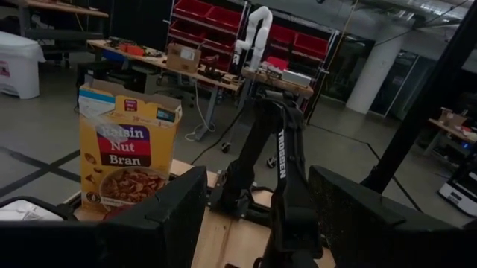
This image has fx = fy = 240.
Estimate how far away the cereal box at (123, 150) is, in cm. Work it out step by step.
True size ≈ 19.6 cm
Edges: (80, 142), (171, 160)
Apparent size = √((171 − 80)² + (160 − 142)²) = 93 px
Depth = focal length × true size / apparent size = 240 × 19.6 / 93 = 50.6 cm
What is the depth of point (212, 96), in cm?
305.1
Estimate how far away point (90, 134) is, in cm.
50.8
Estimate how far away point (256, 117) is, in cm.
55.9
